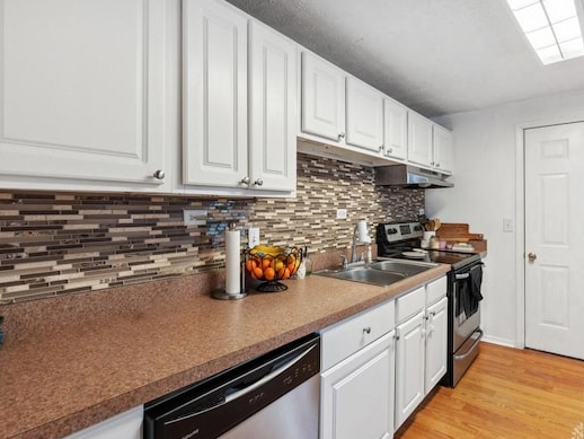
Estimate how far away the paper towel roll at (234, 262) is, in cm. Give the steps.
Edge pixels: (233, 229), (232, 295)
Real size ≈ 29.2 cm
Apparent size = √((233 - 232)² + (295 - 229)²) = 66 px
Focal length ≈ 330 px
Distance from the camera = focal length × real size / apparent size = 330 × 29.2 / 66 = 146.0 cm
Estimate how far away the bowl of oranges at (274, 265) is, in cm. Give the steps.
Edge pixels: (243, 262), (302, 262)
Real size ≈ 27.5 cm
Apparent size = 302 - 243 = 59 px
Distance from the camera = focal length × real size / apparent size = 330 × 27.5 / 59 = 153.8 cm
